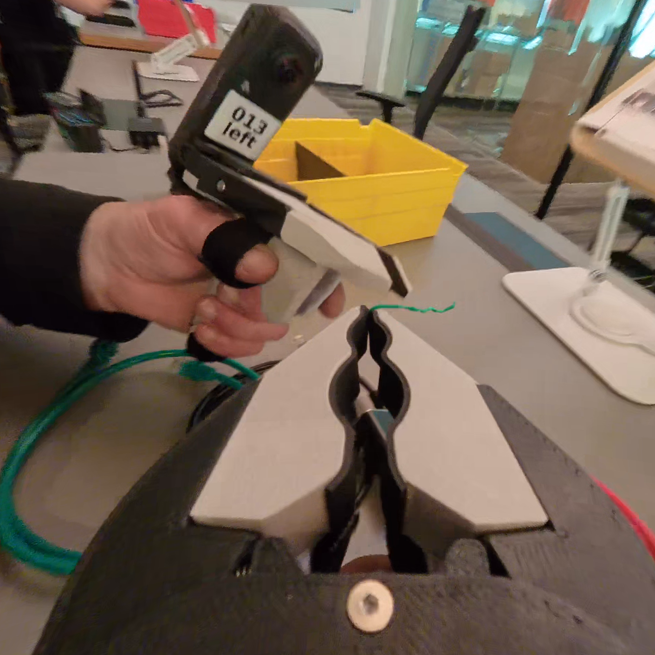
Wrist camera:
Input: What's the distance to the grey table at (606, 441) from the camera position?
a. 28.7 centimeters
b. 54.6 centimeters
Output: a. 28.7 centimeters
Input: What's the distance to the surface at (583, 228) from the camera position?
a. 890.8 centimeters
b. 467.6 centimeters
c. 245.5 centimeters
d. 1696.9 centimeters
Output: c. 245.5 centimeters
Input: What's the distance to the surface at (181, 156) from the camera position?
a. 22.5 centimeters
b. 12.9 centimeters
Output: a. 22.5 centimeters
Input: What's the distance to the surface at (549, 434) from the camera position?
a. 14.9 centimeters
b. 56.5 centimeters
c. 29.0 centimeters
d. 110.0 centimeters
Output: c. 29.0 centimeters
Input: What's the distance to the surface at (200, 114) from the camera position?
a. 46.6 centimeters
b. 23.3 centimeters
Output: b. 23.3 centimeters
Input: What's the distance to the surface at (106, 55) from the camera position?
a. 146.1 centimeters
b. 276.6 centimeters
Output: a. 146.1 centimeters
